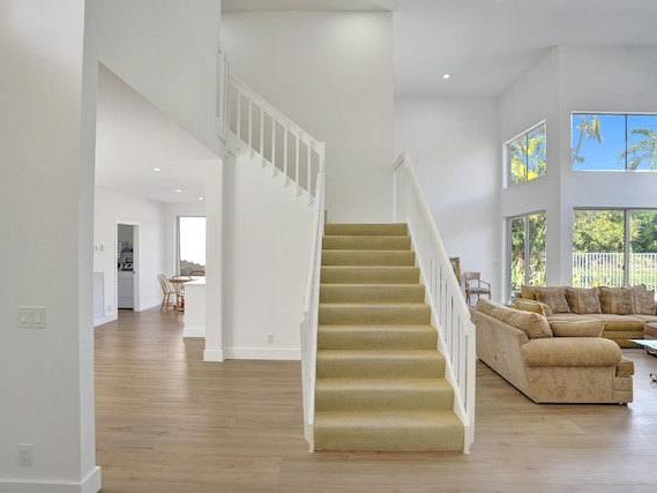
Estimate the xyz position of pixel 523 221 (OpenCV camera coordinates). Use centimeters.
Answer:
(440, -57, 916)

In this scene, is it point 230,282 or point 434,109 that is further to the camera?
point 434,109

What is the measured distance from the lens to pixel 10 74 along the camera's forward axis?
2.28 metres

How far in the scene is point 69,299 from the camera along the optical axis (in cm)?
225

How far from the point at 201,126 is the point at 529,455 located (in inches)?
164

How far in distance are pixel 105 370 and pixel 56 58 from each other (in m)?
3.71

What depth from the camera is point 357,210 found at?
21.8 feet

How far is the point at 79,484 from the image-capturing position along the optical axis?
2.28 metres

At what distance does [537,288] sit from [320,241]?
4.34 metres

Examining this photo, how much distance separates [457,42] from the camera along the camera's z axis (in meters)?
7.56

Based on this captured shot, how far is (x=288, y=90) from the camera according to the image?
650 centimetres

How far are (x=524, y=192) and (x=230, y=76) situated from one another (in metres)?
6.61

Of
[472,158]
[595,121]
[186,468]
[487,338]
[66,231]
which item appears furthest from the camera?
[472,158]

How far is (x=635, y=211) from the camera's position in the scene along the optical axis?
765 centimetres

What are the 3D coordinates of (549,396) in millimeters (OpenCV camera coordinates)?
(2062, 1403, 3801)

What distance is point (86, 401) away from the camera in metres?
2.32

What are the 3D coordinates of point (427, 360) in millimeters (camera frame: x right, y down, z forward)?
(852, 980, 3482)

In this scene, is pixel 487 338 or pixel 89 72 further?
pixel 487 338

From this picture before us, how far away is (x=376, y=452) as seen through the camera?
2.91m

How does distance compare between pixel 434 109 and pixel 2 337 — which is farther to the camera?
pixel 434 109

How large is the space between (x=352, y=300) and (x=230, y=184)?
2.26 m

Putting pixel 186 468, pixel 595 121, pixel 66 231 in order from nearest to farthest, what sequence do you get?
1. pixel 66 231
2. pixel 186 468
3. pixel 595 121

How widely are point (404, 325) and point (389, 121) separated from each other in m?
3.69
